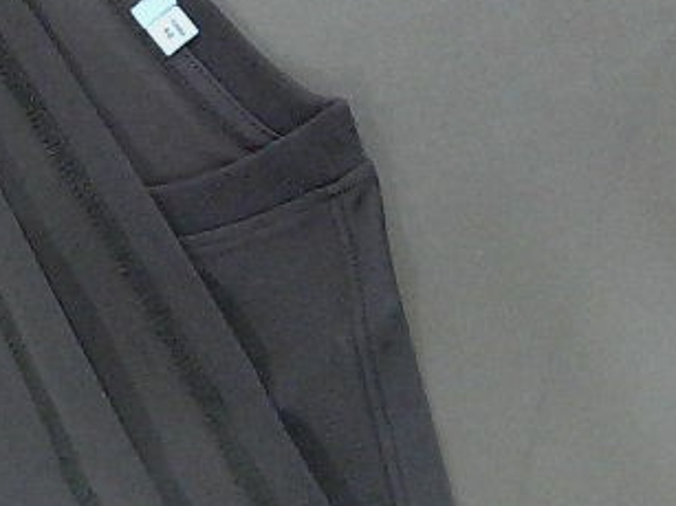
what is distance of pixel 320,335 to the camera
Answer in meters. Around 0.300 meters.
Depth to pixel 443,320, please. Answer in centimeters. Around 29.4 centimeters.
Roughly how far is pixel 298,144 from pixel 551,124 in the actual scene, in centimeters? Around 7.0 centimeters.
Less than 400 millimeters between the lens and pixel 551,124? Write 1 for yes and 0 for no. 1
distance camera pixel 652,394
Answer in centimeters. Around 28.8 centimeters.
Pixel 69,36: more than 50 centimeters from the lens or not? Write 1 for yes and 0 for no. 0
